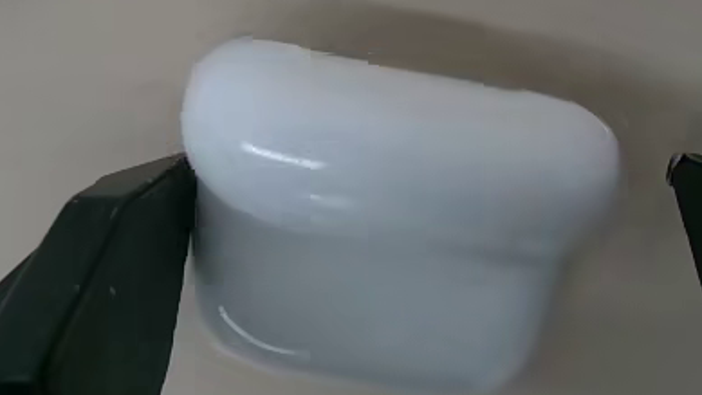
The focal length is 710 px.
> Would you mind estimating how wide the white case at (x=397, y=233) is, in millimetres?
47 mm
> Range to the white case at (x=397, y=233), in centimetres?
8.3 cm
